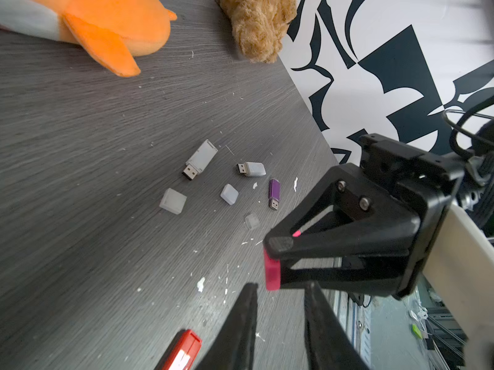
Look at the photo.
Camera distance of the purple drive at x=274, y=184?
32.5 centimeters
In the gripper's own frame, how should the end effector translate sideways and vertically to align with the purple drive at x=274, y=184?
left: 0.4 centimeters and down: 6.7 centimeters
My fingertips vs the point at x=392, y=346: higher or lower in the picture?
higher
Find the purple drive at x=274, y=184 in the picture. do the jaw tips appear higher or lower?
lower
